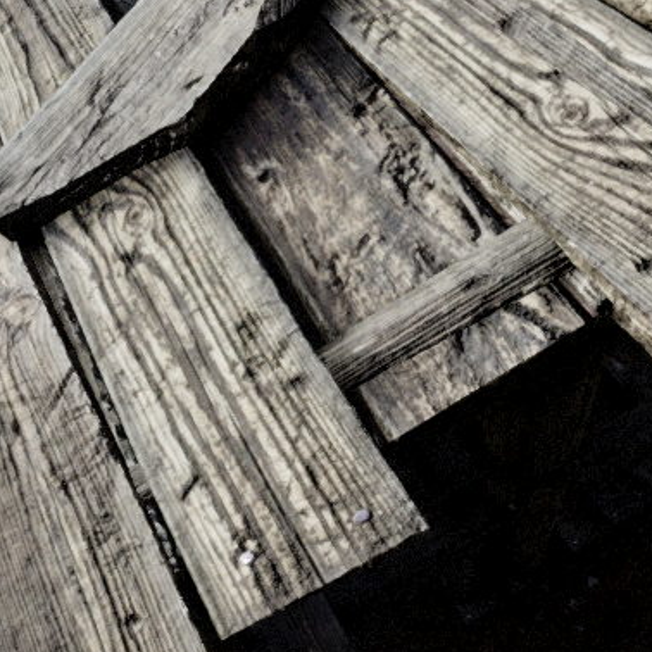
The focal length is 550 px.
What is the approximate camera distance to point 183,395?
1238 mm

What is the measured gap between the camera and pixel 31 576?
115 cm

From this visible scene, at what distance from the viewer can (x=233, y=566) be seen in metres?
1.12

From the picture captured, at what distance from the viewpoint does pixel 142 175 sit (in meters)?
1.45

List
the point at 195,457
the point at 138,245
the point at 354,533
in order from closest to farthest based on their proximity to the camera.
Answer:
1. the point at 354,533
2. the point at 195,457
3. the point at 138,245

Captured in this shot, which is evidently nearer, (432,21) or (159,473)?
(159,473)

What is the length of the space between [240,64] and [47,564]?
1339 mm

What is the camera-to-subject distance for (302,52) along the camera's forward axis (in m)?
1.60

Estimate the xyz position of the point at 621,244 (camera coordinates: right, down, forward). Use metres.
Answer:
(0.56, -0.16, 1.19)

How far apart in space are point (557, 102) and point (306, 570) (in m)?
1.15

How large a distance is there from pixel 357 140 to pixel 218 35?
0.48m

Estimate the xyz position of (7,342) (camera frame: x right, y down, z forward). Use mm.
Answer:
(-851, 44, 1366)

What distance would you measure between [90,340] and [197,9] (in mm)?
988

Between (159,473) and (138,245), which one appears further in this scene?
(138,245)

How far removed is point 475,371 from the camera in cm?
121

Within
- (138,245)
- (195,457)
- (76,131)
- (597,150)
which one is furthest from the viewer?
(76,131)

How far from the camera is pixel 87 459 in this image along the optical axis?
123 cm

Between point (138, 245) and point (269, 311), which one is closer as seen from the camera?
point (269, 311)

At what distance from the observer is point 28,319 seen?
1.37 metres

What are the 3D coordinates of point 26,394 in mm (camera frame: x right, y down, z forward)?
(-767, 175, 1309)

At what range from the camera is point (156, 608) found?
1096 mm

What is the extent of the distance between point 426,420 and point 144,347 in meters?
0.67

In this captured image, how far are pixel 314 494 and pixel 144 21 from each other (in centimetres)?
144
